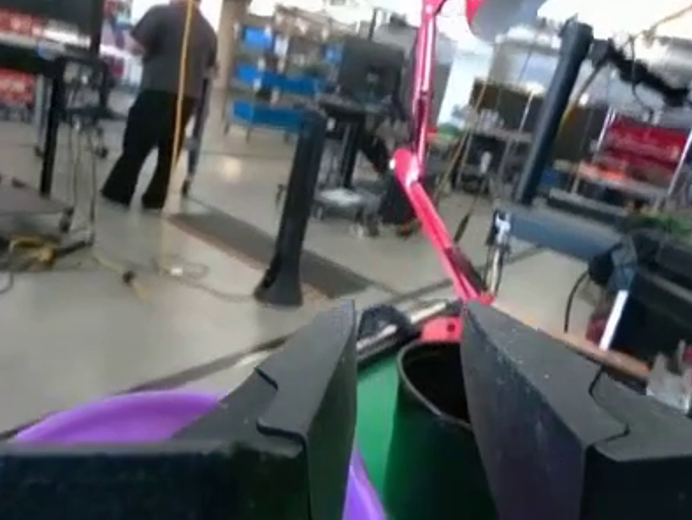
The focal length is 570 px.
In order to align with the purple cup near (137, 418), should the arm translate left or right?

left

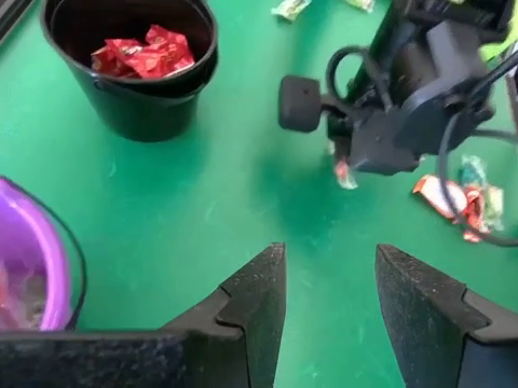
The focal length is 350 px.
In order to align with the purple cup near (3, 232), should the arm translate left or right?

left

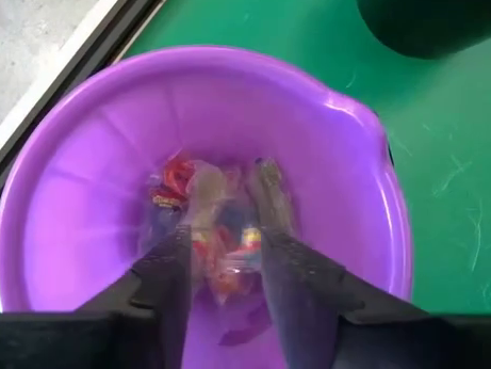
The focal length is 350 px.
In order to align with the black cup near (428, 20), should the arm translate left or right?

right

